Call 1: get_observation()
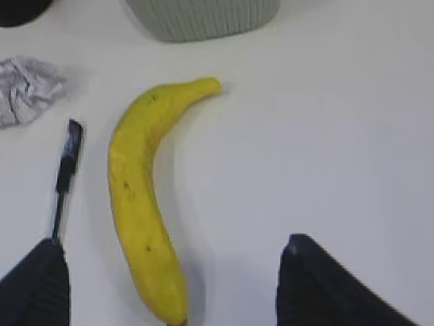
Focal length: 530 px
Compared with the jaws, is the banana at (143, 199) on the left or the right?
Left.

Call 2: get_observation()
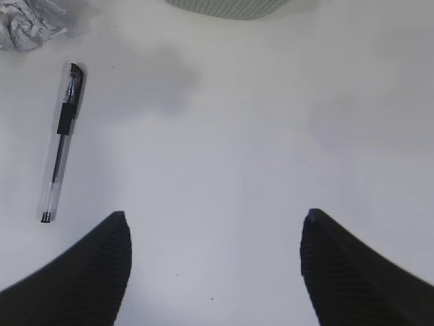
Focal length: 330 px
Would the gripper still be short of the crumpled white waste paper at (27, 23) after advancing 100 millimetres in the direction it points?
Yes.

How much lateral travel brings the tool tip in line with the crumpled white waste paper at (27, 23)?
155 millimetres to the left.

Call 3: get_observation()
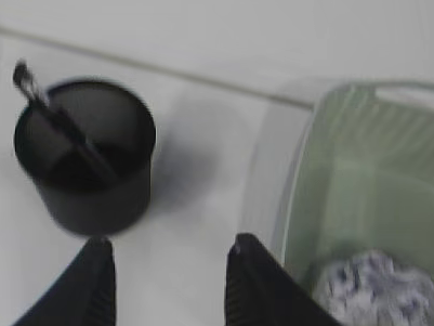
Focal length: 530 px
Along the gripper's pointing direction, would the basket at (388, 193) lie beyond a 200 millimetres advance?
Yes.

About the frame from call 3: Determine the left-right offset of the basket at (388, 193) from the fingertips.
174 millimetres to the right.

